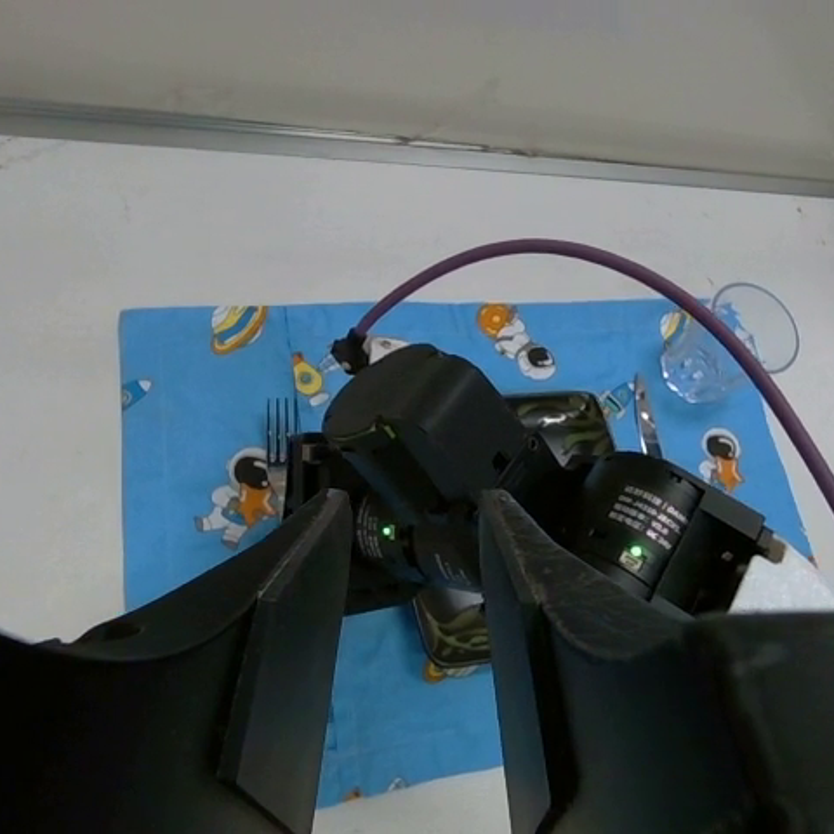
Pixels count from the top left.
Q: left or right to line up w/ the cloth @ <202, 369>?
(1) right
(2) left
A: 2
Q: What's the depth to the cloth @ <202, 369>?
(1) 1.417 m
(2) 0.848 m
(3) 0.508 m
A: 3
